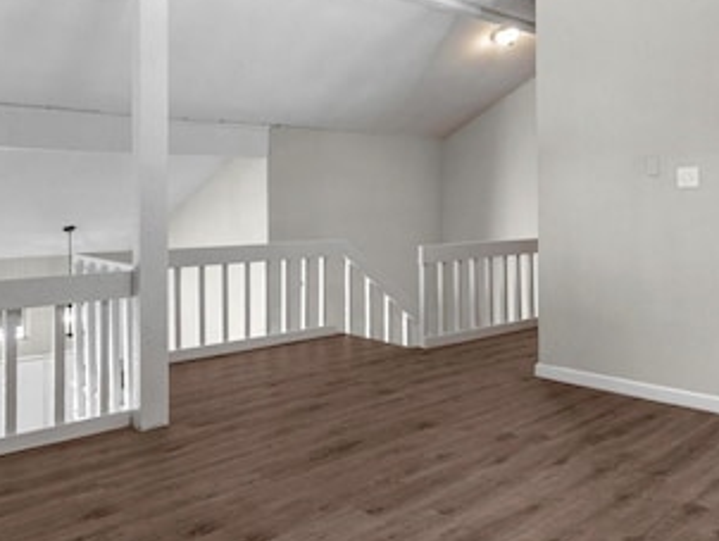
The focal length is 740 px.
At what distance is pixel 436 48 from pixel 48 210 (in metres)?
3.42

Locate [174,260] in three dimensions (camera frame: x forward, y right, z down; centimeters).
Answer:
(466, -117, -7)

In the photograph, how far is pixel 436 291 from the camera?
17.8 ft

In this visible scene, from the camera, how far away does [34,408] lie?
7409 millimetres

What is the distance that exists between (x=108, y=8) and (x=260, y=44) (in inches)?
47.2

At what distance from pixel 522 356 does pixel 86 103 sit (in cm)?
345

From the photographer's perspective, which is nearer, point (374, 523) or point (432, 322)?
point (374, 523)

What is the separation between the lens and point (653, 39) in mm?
4011

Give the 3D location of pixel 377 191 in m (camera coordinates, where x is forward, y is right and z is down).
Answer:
(7.27, 0.16, -0.80)

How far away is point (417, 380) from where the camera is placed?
4503 millimetres

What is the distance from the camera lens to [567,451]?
3.39 m

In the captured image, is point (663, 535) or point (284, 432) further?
point (284, 432)

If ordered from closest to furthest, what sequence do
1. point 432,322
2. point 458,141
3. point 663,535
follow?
point 663,535
point 432,322
point 458,141

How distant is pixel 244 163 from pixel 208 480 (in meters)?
3.89

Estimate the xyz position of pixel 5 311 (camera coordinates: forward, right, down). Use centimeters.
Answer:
(324, -156, 17)

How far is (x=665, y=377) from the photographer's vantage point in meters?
4.12

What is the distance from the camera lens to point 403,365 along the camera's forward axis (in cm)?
482

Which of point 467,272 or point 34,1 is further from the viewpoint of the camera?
point 467,272

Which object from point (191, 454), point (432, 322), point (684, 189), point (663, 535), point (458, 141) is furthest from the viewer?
point (458, 141)

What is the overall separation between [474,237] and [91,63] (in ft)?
14.5

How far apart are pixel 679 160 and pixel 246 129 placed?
3433mm

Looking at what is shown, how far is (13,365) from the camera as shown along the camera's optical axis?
129 inches

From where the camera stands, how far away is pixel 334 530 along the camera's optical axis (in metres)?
2.60
